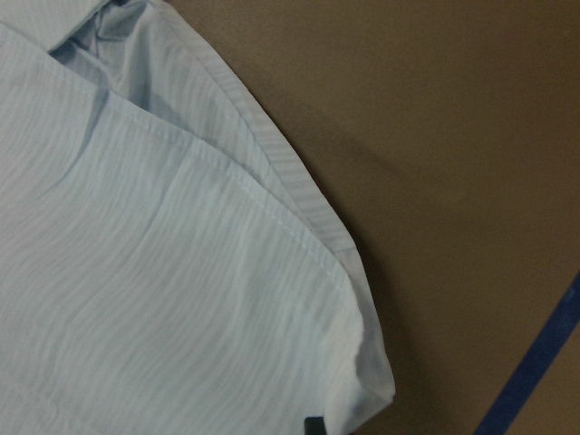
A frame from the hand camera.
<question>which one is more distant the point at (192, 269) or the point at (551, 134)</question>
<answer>point at (192, 269)</answer>
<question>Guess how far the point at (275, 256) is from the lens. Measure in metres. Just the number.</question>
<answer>0.194</answer>
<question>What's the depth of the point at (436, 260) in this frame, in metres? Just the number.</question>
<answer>0.180</answer>
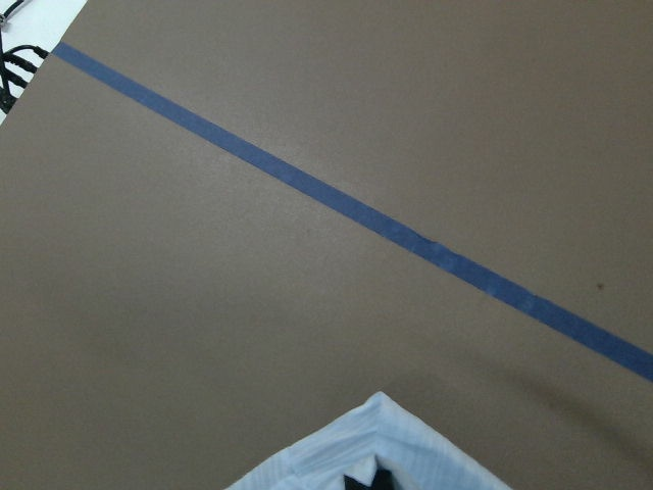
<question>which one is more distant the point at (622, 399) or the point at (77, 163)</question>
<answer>point at (77, 163)</answer>
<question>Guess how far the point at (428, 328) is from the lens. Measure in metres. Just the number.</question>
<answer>0.216</answer>
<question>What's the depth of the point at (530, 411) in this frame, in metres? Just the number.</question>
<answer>0.199</answer>
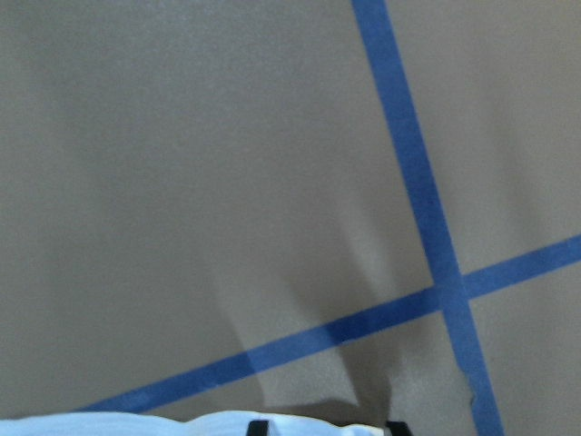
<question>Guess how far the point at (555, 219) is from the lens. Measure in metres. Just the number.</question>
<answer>0.149</answer>
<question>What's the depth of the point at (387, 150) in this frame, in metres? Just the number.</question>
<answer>0.141</answer>
